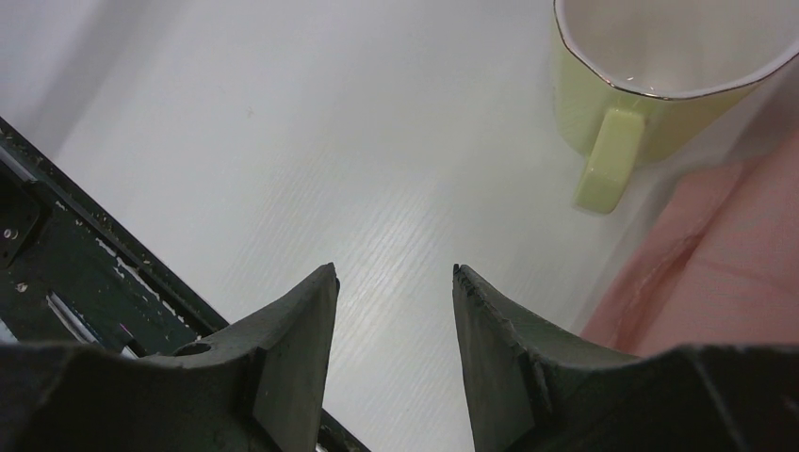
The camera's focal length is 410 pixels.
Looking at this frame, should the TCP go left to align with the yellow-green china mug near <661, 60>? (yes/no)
no
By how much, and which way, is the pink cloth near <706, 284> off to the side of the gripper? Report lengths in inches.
right: 5.5
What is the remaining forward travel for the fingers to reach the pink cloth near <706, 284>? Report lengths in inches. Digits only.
0.5
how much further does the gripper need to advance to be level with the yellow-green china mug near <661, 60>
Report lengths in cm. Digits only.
13.6
